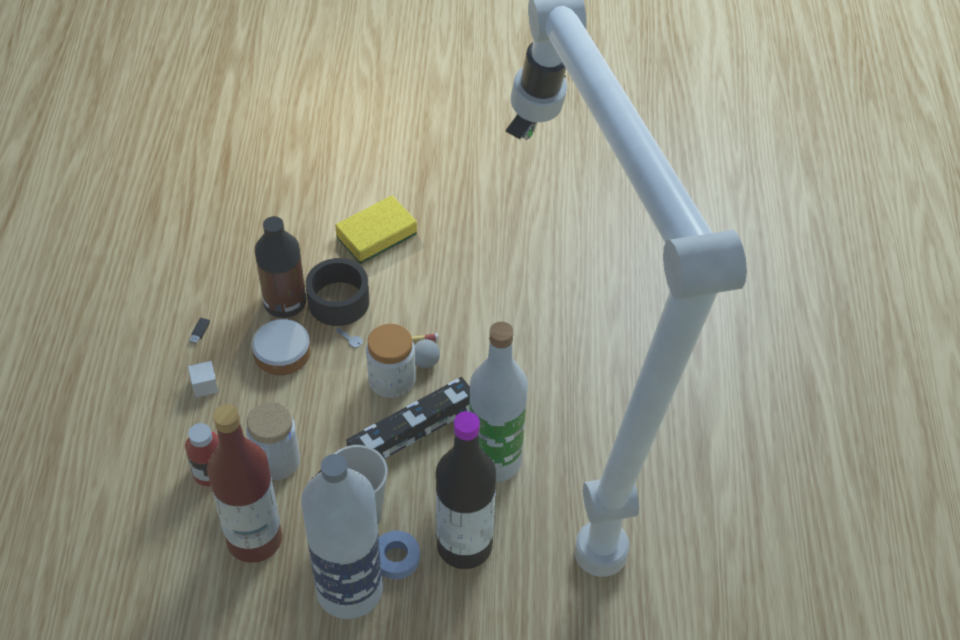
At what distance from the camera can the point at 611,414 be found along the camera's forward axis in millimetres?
2011

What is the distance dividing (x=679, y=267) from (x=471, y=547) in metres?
0.722

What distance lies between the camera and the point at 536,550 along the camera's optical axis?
1.874 meters

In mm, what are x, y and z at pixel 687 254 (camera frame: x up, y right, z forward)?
(57, 180, 1199)

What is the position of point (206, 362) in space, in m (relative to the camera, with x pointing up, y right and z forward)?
(-0.062, -0.399, 2.014)

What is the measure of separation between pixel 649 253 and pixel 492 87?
1.486 feet

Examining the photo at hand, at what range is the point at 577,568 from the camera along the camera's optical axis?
185.9 cm

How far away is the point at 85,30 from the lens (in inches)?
98.48

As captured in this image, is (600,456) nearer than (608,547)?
No

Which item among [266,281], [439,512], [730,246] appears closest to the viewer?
[730,246]

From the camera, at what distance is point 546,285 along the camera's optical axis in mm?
2157

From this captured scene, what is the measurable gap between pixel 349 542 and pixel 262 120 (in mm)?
966

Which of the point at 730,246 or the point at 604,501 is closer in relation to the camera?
the point at 730,246

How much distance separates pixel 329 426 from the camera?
1.990 m

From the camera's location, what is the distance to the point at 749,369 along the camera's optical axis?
2.065 metres

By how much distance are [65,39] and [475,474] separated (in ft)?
4.224

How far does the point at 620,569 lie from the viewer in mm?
1852
